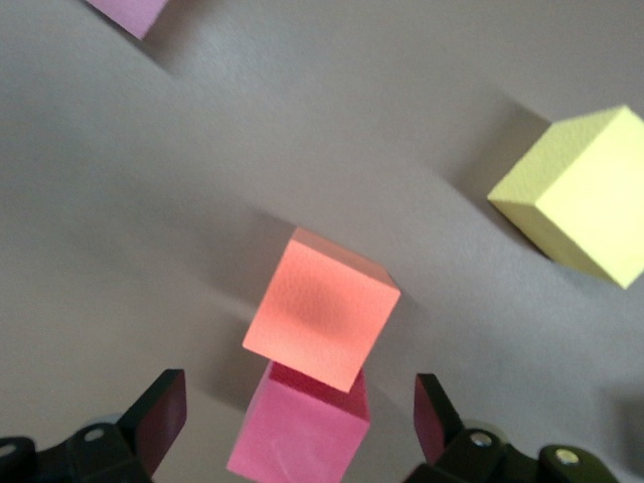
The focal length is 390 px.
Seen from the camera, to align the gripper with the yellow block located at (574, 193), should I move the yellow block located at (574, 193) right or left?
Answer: left
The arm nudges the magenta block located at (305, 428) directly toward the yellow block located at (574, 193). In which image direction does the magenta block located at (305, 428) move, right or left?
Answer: right
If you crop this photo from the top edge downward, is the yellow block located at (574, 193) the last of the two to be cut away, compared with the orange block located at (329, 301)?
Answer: no
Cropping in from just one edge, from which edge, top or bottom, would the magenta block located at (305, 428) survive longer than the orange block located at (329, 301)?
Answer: top
